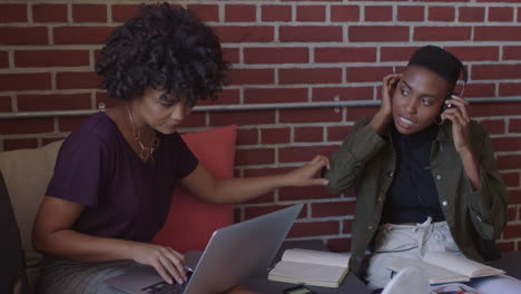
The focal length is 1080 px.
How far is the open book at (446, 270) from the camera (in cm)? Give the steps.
Endpoints: (389, 269), (501, 270)
Physical span ~ 32.5 cm
Span in the image = sqrt((501 - 389)**2 + (270 - 269)**2) = 112 px
Depth = focal length * physical span / span in the image = 1080 * 32.5 / 112 = 313.4 cm
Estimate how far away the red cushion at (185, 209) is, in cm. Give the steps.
Endpoints: (221, 127), (188, 251)
Physical span ~ 39.8 cm
Span in the image = sqrt((221 - 188)**2 + (251 - 127)**2) = 128 px
Depth = focal length * physical span / span in the image = 1080 * 39.8 / 128 = 335.8 cm
